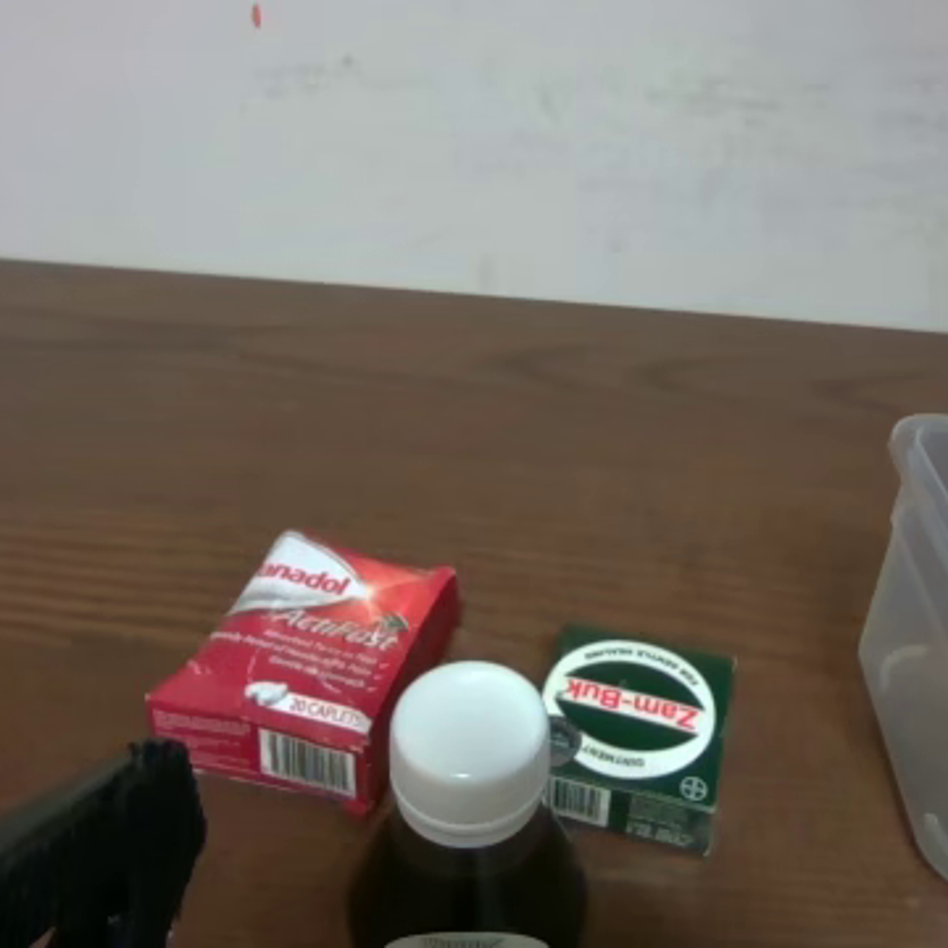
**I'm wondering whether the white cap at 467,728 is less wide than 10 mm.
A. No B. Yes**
A.

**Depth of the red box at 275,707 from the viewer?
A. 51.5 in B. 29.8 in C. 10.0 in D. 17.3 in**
C.

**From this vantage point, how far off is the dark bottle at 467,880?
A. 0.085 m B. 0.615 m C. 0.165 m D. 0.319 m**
C.

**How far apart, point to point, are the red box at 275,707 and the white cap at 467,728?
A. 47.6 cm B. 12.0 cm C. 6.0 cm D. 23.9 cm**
B.

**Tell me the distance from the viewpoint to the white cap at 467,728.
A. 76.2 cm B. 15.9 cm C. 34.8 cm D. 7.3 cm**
B.

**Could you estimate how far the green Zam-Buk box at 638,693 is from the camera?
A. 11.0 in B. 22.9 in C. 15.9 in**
A.

